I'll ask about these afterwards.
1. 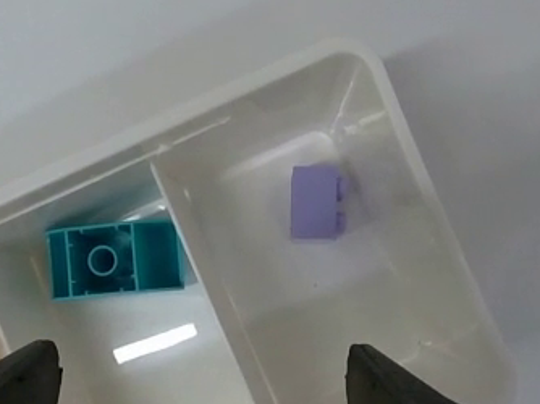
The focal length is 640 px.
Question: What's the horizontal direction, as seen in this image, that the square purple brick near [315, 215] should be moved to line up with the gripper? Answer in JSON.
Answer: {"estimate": "left"}

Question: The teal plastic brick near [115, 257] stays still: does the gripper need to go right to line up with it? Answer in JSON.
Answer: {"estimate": false}

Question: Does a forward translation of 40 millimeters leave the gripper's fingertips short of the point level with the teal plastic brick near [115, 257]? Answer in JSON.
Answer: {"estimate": true}

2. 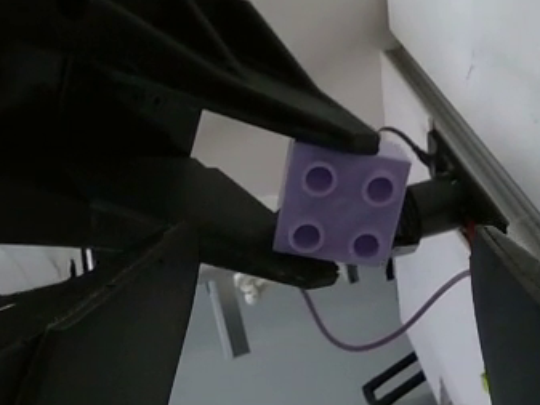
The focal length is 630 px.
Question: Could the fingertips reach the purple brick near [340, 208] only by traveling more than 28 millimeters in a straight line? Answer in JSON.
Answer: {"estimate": false}

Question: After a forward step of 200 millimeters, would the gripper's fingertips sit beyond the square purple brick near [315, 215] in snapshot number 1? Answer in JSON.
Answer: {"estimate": true}

